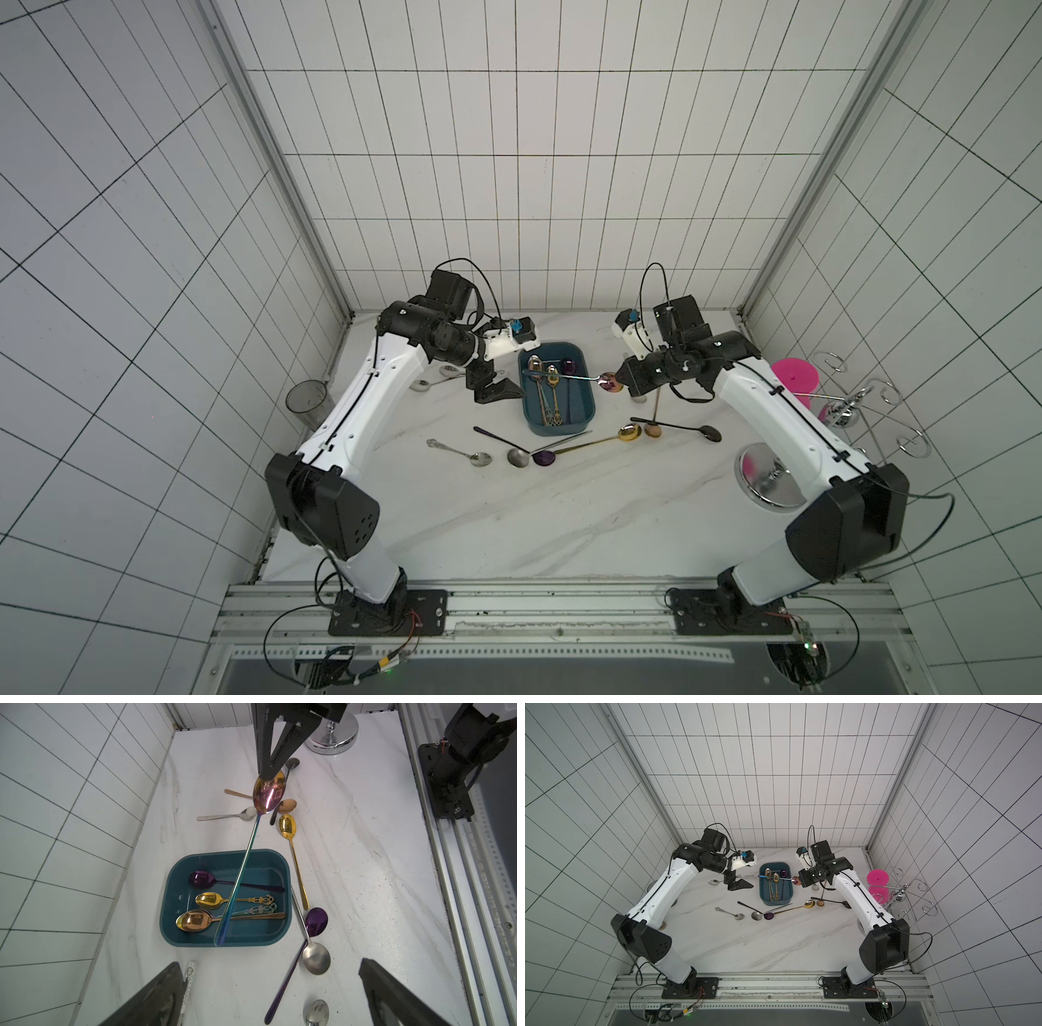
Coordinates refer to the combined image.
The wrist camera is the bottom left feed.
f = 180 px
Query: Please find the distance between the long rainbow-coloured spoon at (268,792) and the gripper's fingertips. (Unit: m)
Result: 0.154 metres
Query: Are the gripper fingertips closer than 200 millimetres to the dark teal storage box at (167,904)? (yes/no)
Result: no
